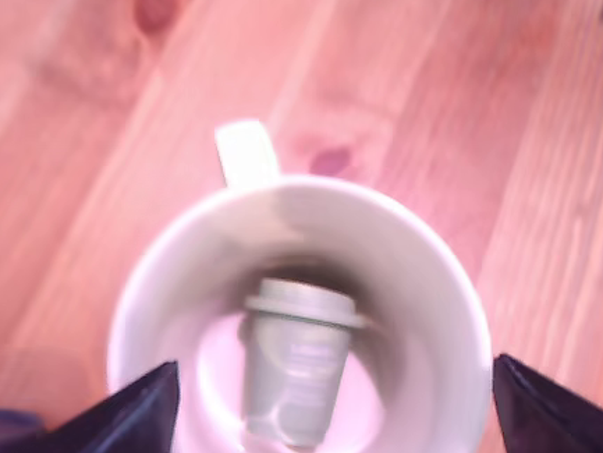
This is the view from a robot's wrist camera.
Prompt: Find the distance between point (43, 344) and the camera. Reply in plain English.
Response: I'd estimate 20.7 centimetres.

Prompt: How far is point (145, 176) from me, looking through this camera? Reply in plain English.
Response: 22.6 centimetres or so.

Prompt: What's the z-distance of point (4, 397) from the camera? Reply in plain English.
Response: Around 20.1 centimetres.

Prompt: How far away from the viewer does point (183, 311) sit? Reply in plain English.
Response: I'd say 16.9 centimetres.

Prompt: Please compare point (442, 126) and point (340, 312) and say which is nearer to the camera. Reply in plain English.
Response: Point (340, 312) is closer.

